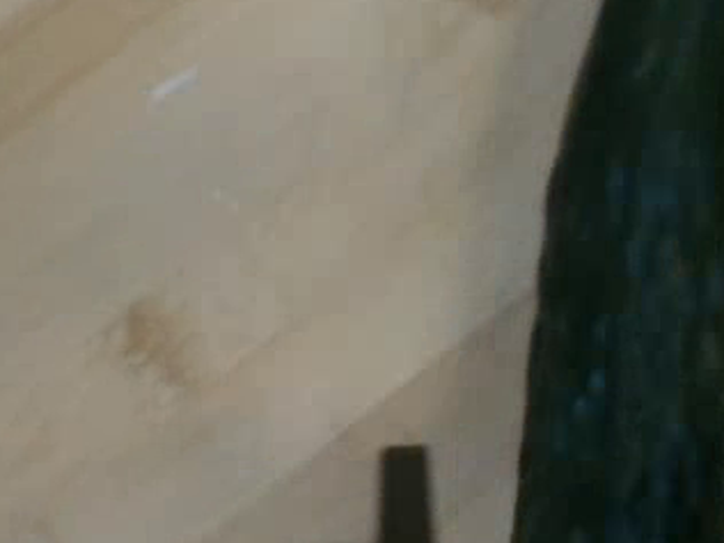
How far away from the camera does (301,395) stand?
0.261 meters

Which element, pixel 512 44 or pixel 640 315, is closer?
pixel 640 315

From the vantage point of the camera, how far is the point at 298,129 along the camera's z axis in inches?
10.91

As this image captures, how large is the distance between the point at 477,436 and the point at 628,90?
0.223 ft

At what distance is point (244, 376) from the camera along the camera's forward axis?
265 millimetres

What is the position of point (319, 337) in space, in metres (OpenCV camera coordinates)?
(-0.008, 0.013, 0.264)

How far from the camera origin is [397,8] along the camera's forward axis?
0.918 feet

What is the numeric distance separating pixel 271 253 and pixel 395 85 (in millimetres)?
42

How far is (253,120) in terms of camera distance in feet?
0.918

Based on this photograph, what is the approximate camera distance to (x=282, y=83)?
28.1 cm

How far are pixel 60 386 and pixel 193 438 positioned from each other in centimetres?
3.0

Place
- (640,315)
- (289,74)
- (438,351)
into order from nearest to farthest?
(640,315)
(438,351)
(289,74)

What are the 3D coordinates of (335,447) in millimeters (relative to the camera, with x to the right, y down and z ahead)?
(-5, 33, 257)

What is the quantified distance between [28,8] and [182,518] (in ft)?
0.382

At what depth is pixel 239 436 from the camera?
0.859 feet

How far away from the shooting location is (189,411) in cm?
26.5

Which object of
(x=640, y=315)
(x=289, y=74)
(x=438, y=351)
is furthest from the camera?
(x=289, y=74)

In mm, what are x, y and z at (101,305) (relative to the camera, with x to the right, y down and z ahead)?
(-52, 7, 275)

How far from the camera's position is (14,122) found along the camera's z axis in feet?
0.955

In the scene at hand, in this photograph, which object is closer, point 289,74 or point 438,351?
point 438,351

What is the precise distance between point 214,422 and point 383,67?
0.256 ft

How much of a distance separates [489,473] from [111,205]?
95 mm
